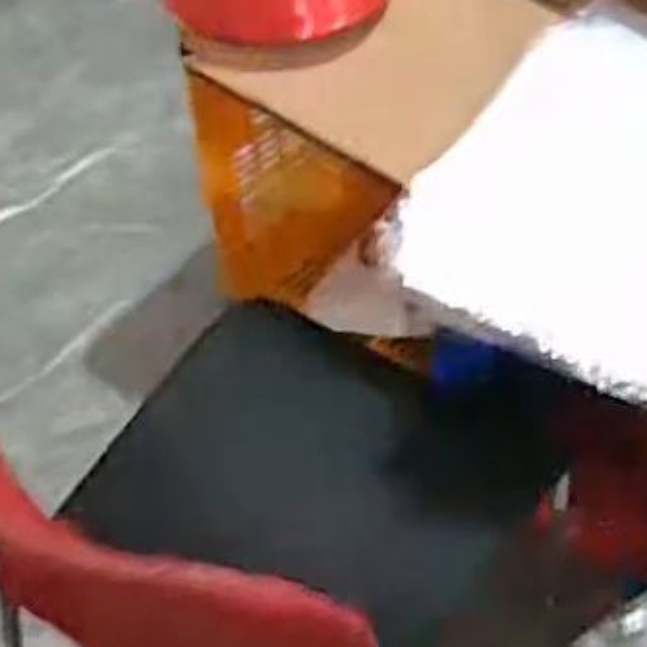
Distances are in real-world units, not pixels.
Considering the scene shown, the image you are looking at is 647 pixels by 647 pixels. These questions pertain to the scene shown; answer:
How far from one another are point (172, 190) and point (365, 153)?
105.8 cm

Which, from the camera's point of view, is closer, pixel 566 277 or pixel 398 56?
pixel 566 277

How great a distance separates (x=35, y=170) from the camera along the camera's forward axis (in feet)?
7.710

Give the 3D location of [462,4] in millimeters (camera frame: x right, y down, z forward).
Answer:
(174, -402, 1414)

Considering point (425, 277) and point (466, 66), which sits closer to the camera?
point (425, 277)

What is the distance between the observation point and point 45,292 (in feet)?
7.937

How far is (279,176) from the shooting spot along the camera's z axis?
191.1 cm

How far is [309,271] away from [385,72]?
0.641m

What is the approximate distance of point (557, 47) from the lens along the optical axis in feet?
3.869

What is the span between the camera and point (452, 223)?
110.2 cm

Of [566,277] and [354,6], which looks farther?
[354,6]

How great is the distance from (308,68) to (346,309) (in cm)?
67.2

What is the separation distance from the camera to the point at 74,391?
6.032 feet

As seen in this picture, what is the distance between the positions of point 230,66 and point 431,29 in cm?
25.6

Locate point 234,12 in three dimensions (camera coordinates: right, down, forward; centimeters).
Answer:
(-10.6, -37.5, 138.0)

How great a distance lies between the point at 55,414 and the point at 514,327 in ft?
3.161

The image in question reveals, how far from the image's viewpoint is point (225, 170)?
6.148 feet

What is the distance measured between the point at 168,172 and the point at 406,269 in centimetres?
141.6

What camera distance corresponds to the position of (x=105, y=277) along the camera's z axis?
246.1cm

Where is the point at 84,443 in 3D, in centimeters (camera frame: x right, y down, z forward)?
(-35.7, 17.8, 178.1)

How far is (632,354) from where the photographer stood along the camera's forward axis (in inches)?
39.69
